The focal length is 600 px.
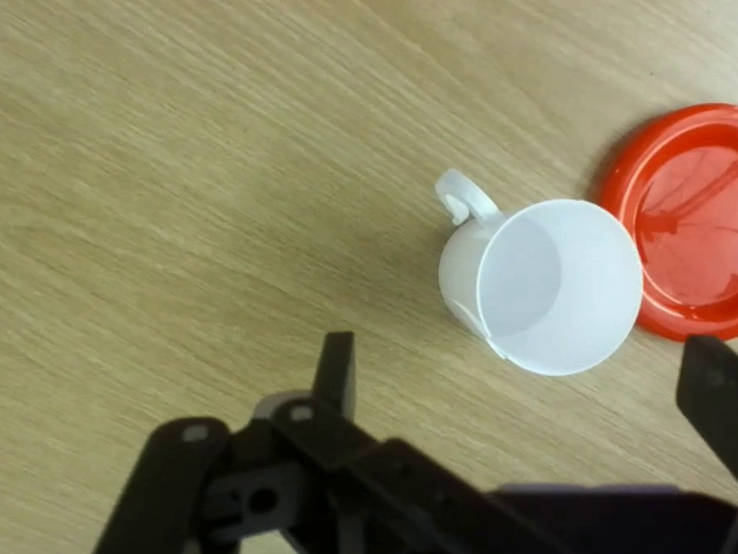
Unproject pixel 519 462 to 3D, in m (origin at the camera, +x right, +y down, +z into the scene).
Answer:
(0.084, 0.104, 0.328)

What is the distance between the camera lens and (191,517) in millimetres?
89

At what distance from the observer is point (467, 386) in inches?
12.67

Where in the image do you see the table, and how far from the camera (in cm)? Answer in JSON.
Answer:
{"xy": [131, 190], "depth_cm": 29.6}

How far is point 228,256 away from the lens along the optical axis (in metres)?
0.304

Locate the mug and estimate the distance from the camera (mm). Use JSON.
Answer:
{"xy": [556, 288], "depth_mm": 308}

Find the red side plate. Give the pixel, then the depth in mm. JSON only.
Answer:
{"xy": [708, 227], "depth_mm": 325}

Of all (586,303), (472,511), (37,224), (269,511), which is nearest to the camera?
(472,511)

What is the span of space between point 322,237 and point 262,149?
5.2 centimetres

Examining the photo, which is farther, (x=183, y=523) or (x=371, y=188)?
(x=371, y=188)

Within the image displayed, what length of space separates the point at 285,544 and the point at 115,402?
0.114 metres

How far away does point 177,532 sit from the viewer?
3.38 inches

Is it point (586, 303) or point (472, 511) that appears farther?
point (586, 303)

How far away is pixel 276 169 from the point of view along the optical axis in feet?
0.994

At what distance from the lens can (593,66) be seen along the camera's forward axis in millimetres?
317

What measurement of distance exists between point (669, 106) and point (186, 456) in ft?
1.053

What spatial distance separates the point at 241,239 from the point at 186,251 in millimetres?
27

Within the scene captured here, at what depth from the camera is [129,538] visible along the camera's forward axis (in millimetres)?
85

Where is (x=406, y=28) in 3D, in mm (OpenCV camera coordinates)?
(20, -126, 305)

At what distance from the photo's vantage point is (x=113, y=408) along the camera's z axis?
304 millimetres
